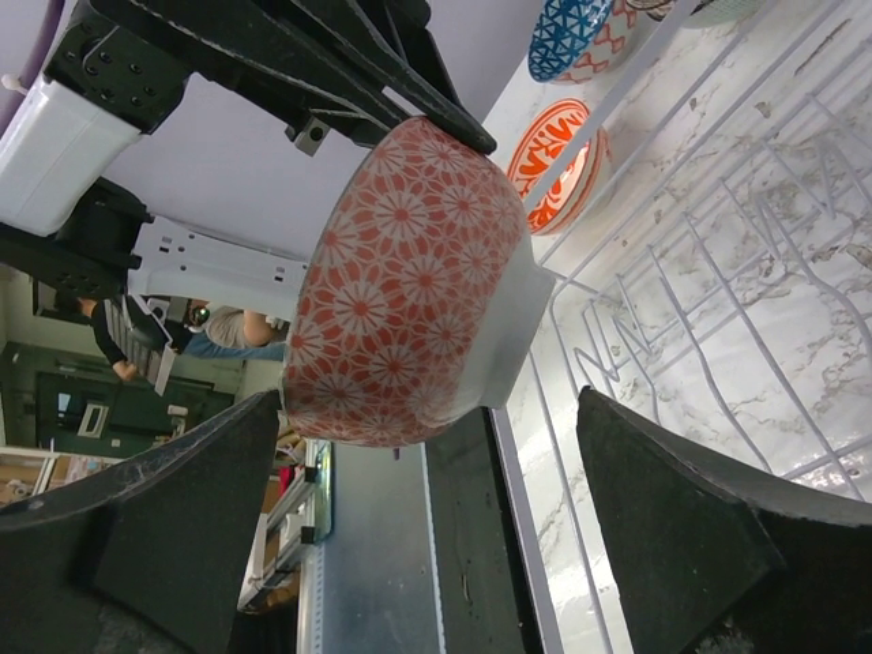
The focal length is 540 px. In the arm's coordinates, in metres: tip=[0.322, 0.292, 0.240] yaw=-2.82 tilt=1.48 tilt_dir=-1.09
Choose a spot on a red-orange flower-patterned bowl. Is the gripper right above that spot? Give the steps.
Red-orange flower-patterned bowl: at (555, 126)
Spot straight below the gripper: (426, 402)
Error right in the picture ≈ -0.089 m (as if seen from straight overhead; perspective puts the point's pixel right of the landing spot)
Error up in the picture ≈ 0.325 m
Picture right, in the arm's axes = (cos(yaw), sin(yaw)) = (cos(-2.82), sin(-2.82)) = (-0.949, -0.316)
Picture up, in the arm's axes = (-sin(yaw), cos(yaw)) = (0.316, -0.949)
Move = error right · picture right + error up · picture up = -0.089 · (-0.949, -0.316) + 0.325 · (0.316, -0.949) = (0.187, -0.280) m
New position = tip + move = (0.322, 0.292) + (0.187, -0.280) = (0.509, 0.012) m
Distance to move = √(0.187² + (-0.280)²) = 0.337 m
Lined up (within 0.02 m)? 0.337 ≥ 0.02, so no
